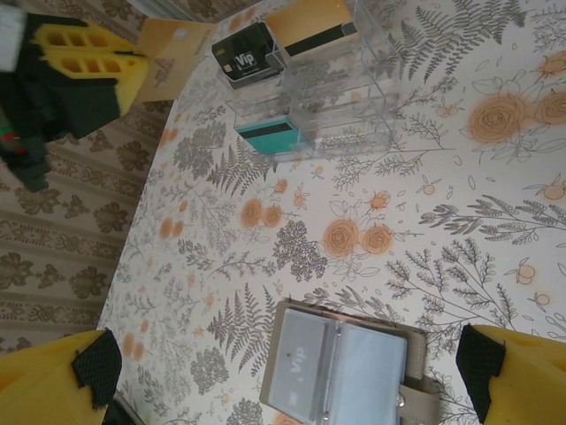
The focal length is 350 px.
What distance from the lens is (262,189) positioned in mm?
458

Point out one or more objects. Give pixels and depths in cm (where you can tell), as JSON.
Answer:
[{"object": "teal card", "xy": [271, 134], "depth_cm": 41.2}, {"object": "clear tray", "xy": [341, 97]}]

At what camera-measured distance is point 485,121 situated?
0.29 m

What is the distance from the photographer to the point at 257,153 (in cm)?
48.6

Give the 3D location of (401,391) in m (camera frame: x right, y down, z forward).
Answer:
(0.088, 0.136, 0.259)

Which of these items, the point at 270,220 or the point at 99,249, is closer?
the point at 270,220

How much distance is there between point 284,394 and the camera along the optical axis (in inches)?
13.08

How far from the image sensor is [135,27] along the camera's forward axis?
2.401ft

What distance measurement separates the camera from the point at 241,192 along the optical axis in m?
0.48

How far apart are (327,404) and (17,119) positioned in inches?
12.00

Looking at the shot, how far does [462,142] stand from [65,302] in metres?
0.75

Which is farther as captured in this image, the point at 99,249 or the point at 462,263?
the point at 99,249

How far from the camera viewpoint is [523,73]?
28.1 cm

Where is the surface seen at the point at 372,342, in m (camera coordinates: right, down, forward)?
(0.073, 0.109, 0.289)

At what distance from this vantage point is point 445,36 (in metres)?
0.34

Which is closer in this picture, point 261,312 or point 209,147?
point 261,312

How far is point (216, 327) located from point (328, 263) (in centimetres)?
18.4

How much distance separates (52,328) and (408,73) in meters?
0.76
